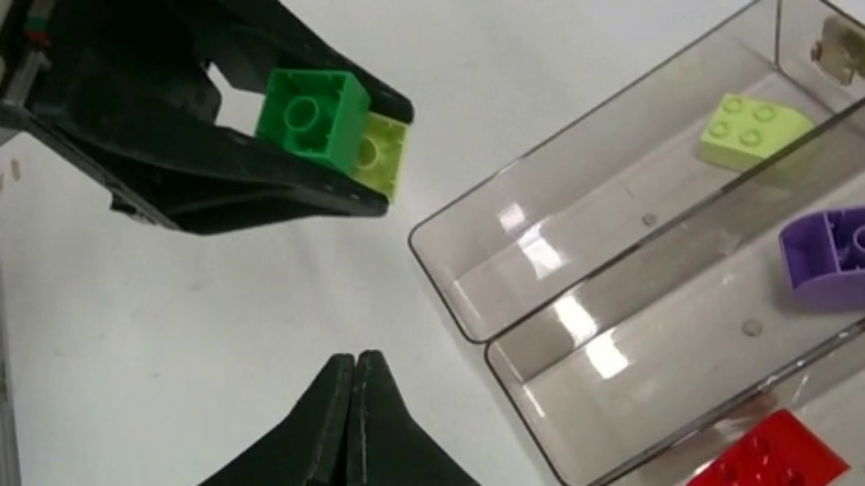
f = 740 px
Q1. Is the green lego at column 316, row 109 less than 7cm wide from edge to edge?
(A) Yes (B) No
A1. (A)

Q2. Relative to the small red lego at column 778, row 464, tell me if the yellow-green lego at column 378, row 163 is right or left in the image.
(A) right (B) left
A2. (B)

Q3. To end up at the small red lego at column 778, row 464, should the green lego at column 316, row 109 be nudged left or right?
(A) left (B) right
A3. (B)

